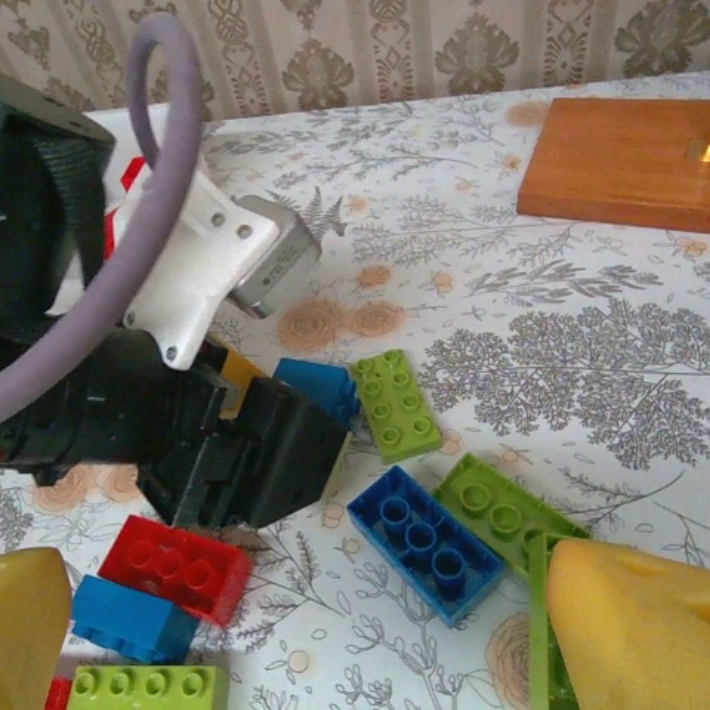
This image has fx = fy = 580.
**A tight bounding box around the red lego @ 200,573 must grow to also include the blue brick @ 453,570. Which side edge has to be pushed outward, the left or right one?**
right

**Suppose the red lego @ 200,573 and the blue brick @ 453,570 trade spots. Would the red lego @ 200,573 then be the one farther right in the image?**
yes

